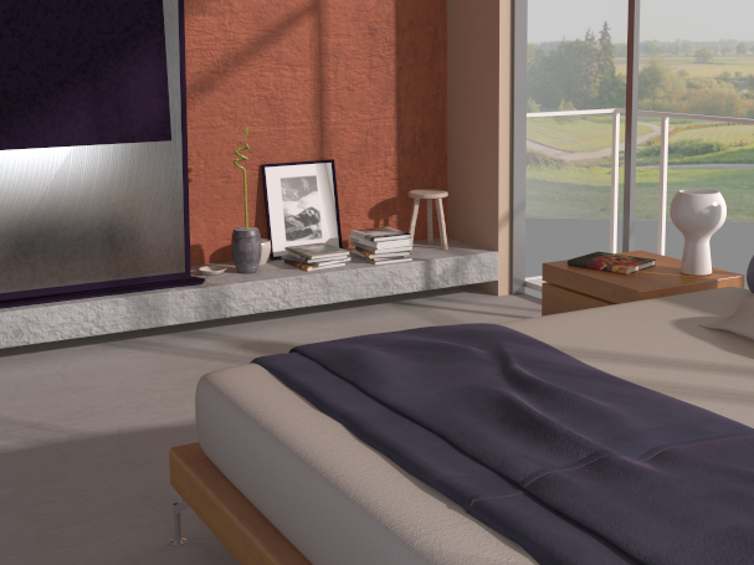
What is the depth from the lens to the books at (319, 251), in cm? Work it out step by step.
Edges: (282, 257), (347, 250)
Actual span across the line of sight: about 37.0 cm
Apparent span = sqrt((347 - 282)^2 + (257 - 250)^2) = 65 px
Focal length: about 1100 px
Depth = focal length * actual span / apparent span = 1100 * 37.0 / 65 = 626.2 cm
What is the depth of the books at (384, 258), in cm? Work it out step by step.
Edges: (350, 256), (412, 259)
Actual span across the line of sight: about 36.2 cm
Apparent span = sqrt((412 - 350)^2 + (259 - 256)^2) = 62 px
Depth = focal length * actual span / apparent span = 1100 * 36.2 / 62 = 642.3 cm
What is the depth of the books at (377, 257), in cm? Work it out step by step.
Edges: (351, 253), (412, 257)
Actual span across the line of sight: about 35.4 cm
Apparent span = sqrt((412 - 351)^2 + (257 - 253)^2) = 61 px
Depth = focal length * actual span / apparent span = 1100 * 35.4 / 61 = 638.4 cm
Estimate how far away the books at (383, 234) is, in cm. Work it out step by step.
Edges: (349, 237), (404, 232)
Actual span across the line of sight: about 32.4 cm
Apparent span = sqrt((404 - 349)^2 + (237 - 232)^2) = 55 px
Depth = focal length * actual span / apparent span = 1100 * 32.4 / 55 = 648.0 cm
